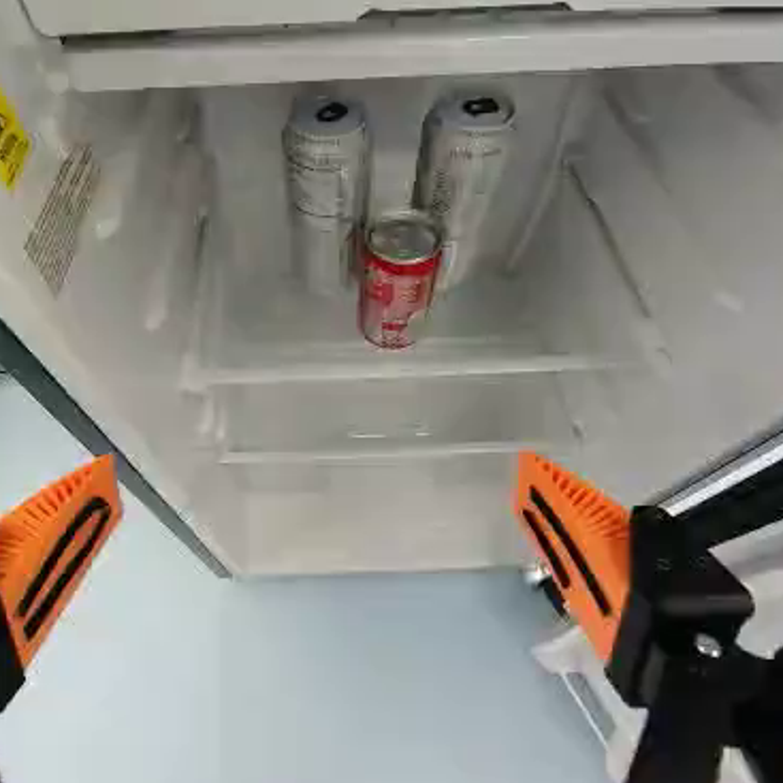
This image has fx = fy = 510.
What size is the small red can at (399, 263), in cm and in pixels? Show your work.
Physical size ≈ 10.7 cm
Opposite edges: (389, 348), (407, 209)
Size in pixels = √((407 - 389)² + (348 - 209)²) = 140 px
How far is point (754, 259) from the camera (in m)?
0.316
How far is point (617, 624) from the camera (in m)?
0.120
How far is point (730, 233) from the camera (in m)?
0.335
